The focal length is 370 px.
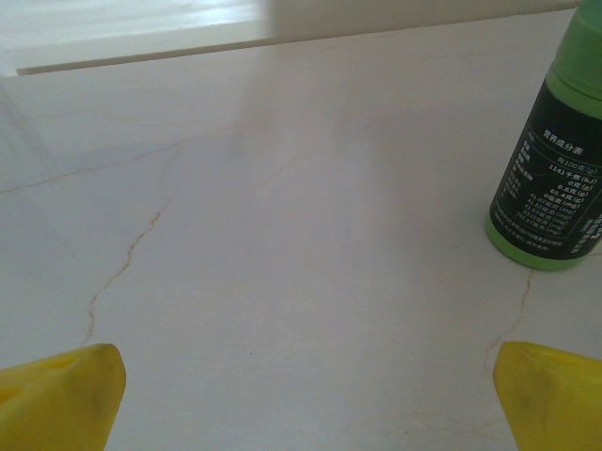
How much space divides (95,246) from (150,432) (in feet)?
0.373

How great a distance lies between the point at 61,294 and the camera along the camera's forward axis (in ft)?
0.630

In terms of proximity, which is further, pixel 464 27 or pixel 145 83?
pixel 464 27

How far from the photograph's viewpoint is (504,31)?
355 mm

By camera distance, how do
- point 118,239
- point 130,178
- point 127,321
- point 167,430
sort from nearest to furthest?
point 167,430
point 127,321
point 118,239
point 130,178

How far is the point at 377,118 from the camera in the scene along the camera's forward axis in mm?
273

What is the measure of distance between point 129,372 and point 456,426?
13.6cm

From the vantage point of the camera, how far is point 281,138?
26.7 cm

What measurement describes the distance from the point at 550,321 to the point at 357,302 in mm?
84

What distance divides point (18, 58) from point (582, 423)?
0.529 meters

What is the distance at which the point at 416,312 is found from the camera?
0.169 metres

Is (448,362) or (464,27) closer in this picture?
(448,362)

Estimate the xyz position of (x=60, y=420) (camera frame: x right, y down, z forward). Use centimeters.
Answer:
(-4.8, 3.9, 7.3)

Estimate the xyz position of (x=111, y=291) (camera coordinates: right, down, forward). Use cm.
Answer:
(-9.9, 3.5, 19.1)

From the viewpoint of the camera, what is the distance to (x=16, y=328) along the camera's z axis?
7.12 inches

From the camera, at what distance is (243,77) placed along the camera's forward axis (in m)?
0.333

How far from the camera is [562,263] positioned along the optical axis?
17.1cm
